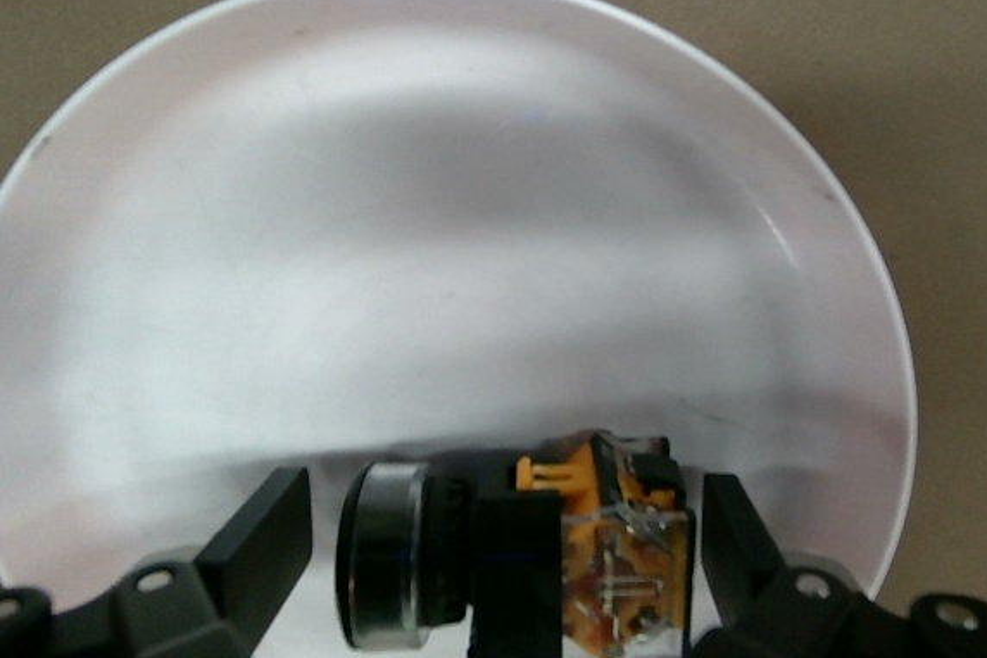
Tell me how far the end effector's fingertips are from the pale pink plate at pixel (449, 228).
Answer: 7.0 cm
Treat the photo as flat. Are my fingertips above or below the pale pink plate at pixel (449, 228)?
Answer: below
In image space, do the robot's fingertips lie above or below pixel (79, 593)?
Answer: above
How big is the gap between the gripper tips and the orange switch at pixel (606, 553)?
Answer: 4.5 cm
